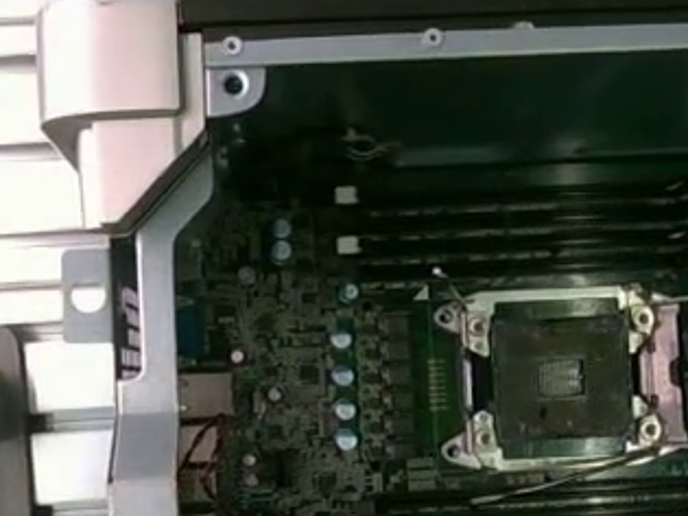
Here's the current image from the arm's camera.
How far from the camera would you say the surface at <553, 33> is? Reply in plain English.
The depth at the surface at <553, 33> is 228 millimetres.
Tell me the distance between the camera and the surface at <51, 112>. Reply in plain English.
The distance from the camera to the surface at <51, 112> is 216 millimetres.
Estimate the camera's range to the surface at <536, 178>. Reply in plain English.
The surface at <536, 178> appears at a camera distance of 379 millimetres.
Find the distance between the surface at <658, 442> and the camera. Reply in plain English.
The estimated depth of the surface at <658, 442> from the camera is 363 millimetres.
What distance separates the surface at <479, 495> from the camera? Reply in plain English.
Relative to the camera, the surface at <479, 495> sits at a depth of 356 millimetres.
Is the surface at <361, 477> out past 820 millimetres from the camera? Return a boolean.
False
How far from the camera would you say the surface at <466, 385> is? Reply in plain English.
The surface at <466, 385> sits 360 millimetres from the camera.
